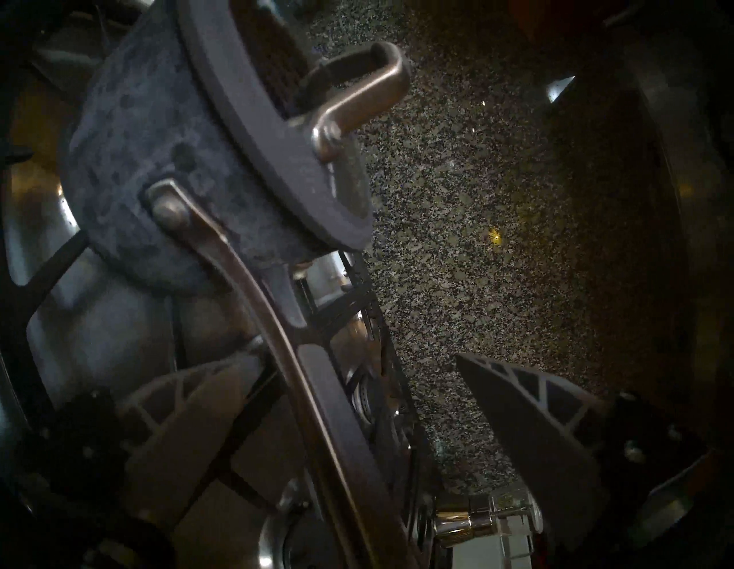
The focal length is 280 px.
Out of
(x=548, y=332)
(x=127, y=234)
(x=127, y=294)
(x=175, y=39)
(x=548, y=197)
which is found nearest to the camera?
(x=175, y=39)

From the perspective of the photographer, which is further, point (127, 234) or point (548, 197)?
point (548, 197)

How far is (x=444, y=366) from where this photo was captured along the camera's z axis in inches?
22.30

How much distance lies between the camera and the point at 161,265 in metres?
0.103

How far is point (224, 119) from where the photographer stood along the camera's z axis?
66mm

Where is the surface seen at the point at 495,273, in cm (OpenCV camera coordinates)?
(24.9, -1.7, 51.0)

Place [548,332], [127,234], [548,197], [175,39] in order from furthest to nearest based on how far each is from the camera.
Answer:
[548,332] > [548,197] > [127,234] > [175,39]

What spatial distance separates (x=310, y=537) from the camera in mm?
189

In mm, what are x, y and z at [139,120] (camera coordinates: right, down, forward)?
(-68, -49, 71)

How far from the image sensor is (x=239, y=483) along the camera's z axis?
146 mm

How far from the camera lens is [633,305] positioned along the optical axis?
1.471 ft

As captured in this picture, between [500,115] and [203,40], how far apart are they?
54.7 cm

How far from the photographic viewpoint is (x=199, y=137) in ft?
0.237

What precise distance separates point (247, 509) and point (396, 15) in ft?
2.438

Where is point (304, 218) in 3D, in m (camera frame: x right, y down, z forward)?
(-0.019, -0.021, 0.089)

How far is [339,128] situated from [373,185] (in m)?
0.457

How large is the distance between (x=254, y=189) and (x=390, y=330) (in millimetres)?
527

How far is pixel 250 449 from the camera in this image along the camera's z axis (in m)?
0.164

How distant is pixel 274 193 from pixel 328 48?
0.617m

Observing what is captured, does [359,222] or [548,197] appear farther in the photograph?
[548,197]

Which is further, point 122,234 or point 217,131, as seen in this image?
point 122,234

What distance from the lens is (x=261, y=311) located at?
0.089m

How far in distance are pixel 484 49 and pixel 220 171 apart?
1.959 feet
